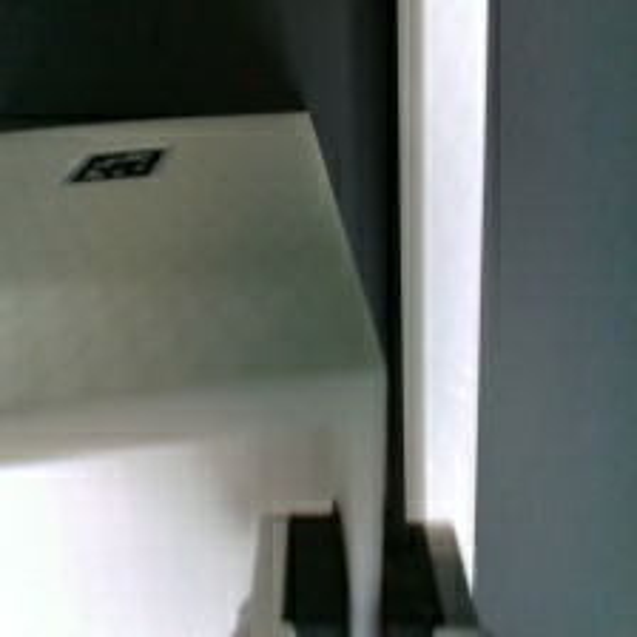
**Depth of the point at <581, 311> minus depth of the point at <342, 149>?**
27 millimeters

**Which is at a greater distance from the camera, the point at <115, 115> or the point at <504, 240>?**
the point at <504, 240>

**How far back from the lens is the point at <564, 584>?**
234 millimeters

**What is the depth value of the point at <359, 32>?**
166 millimeters

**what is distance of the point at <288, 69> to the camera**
166 millimeters

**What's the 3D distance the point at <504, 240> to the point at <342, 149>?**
73 millimeters

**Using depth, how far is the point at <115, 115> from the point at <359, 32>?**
90 millimeters

